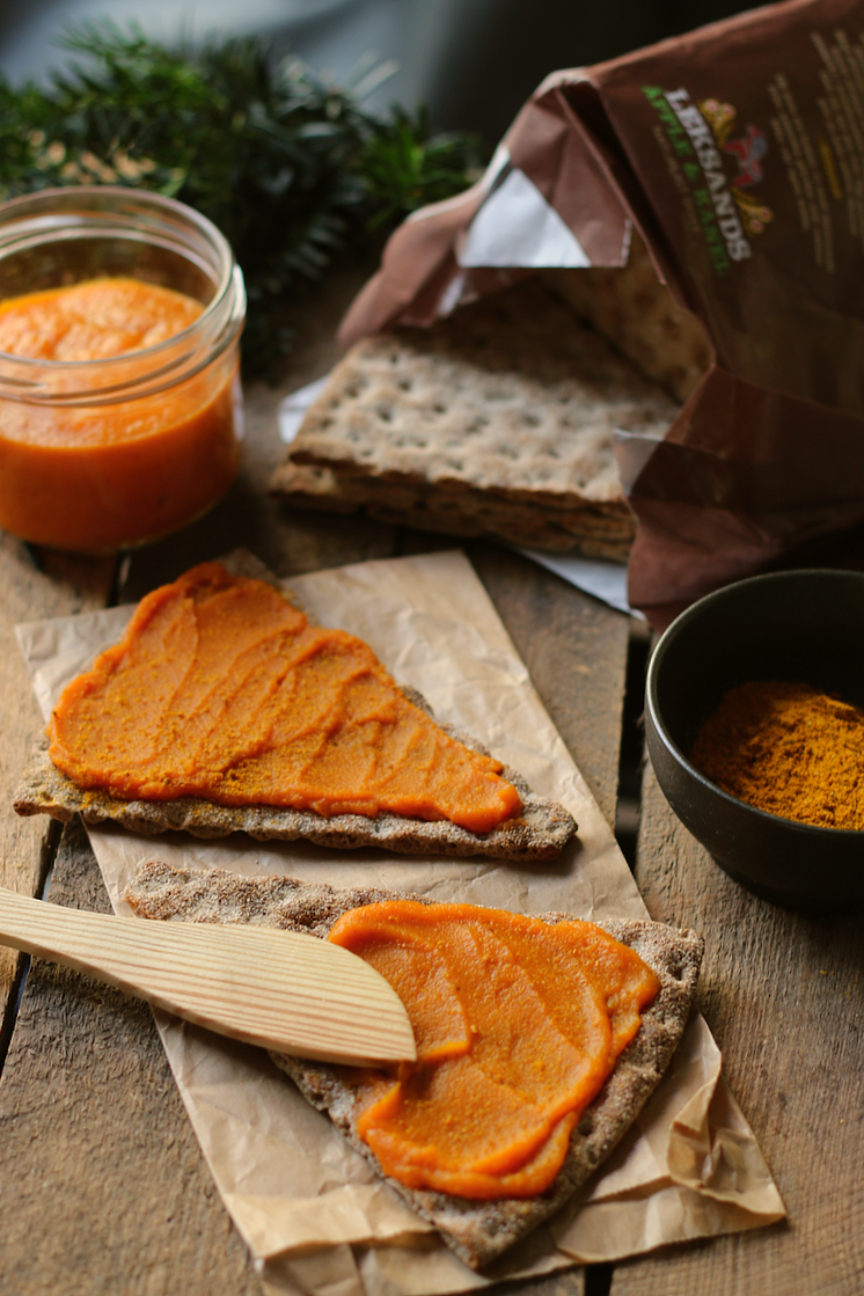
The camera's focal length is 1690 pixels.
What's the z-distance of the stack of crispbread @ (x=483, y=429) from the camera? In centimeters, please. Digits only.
54.8
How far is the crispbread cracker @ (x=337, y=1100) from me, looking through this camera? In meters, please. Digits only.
0.397
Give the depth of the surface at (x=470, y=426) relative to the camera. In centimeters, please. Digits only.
54.8
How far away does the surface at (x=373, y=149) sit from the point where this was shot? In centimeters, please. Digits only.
62.1
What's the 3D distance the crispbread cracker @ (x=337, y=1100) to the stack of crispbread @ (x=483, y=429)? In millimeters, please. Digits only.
236
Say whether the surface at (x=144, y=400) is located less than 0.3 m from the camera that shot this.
No
